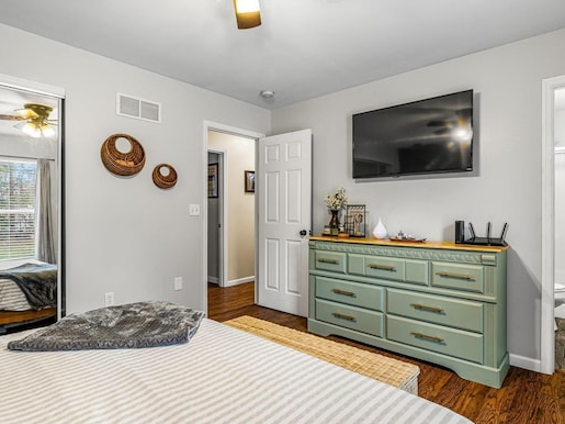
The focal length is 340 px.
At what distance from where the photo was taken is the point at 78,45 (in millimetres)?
2767

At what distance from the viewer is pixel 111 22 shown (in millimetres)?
2424

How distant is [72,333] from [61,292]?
144cm

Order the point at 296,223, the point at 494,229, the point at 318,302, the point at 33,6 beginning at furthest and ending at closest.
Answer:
the point at 296,223 → the point at 318,302 → the point at 494,229 → the point at 33,6

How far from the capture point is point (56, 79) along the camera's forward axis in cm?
269

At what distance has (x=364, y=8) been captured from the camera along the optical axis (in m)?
2.19

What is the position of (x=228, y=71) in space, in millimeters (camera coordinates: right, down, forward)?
(-500, -1306, 3209)

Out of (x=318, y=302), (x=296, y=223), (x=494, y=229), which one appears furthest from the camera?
(x=296, y=223)

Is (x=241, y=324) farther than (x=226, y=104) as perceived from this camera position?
No

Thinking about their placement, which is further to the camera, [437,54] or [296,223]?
[296,223]

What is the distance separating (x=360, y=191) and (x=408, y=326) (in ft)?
4.69

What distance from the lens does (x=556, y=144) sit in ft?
12.8

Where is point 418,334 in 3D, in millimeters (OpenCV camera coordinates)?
(1062, 955, 2582)

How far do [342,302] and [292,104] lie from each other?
7.99ft

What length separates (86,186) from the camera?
9.28ft

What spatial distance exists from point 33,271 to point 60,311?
0.37 meters

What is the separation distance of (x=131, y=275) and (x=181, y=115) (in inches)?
64.3

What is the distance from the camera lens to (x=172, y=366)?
1.23m

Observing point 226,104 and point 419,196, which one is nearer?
point 419,196

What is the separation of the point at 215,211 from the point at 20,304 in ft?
10.4

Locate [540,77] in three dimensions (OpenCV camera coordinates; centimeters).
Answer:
(191, -99, 247)

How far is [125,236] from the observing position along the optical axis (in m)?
3.05

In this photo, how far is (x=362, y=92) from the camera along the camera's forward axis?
11.4 ft
